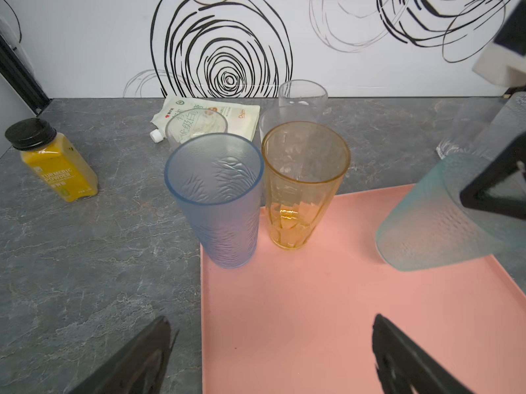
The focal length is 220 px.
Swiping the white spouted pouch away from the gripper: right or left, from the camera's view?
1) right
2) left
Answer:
2) left
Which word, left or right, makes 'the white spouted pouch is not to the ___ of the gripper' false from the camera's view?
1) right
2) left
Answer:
2) left
